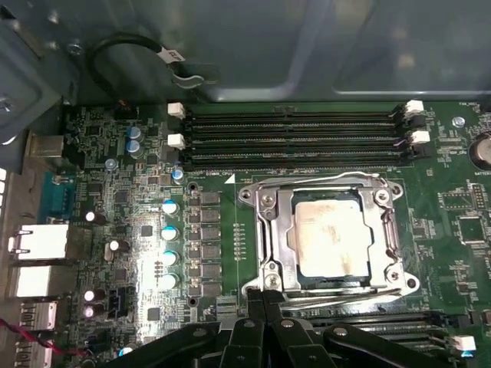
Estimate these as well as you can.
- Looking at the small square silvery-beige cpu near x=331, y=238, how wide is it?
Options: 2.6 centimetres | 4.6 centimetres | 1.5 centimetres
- 4.6 centimetres
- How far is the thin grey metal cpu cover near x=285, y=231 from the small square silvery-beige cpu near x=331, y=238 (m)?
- 0.026 metres
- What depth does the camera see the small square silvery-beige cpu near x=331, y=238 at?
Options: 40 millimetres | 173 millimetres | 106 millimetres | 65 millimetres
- 173 millimetres
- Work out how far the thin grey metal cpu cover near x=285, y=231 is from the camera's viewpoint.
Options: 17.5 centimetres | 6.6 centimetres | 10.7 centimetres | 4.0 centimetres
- 17.5 centimetres
